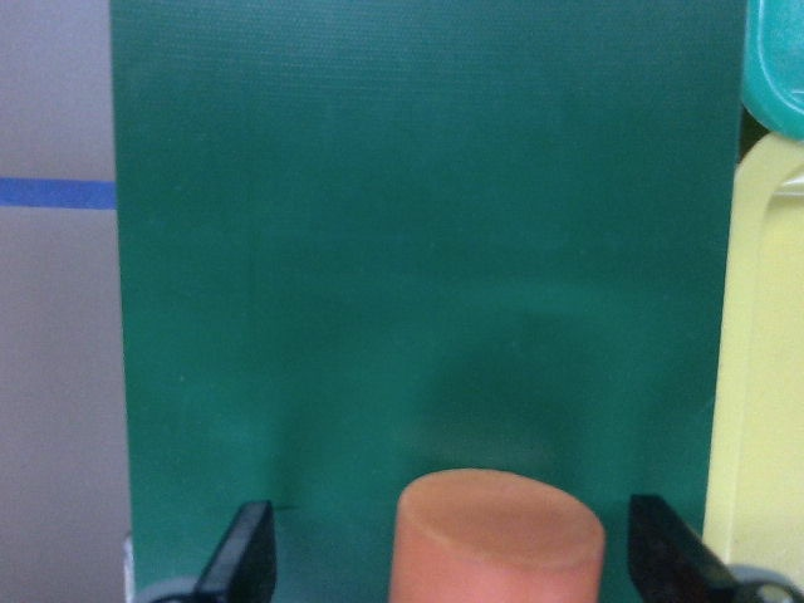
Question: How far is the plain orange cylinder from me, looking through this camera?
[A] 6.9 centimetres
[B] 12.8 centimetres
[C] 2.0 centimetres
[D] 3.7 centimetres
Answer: B

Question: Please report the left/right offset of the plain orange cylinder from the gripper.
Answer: 0.6 centimetres to the right

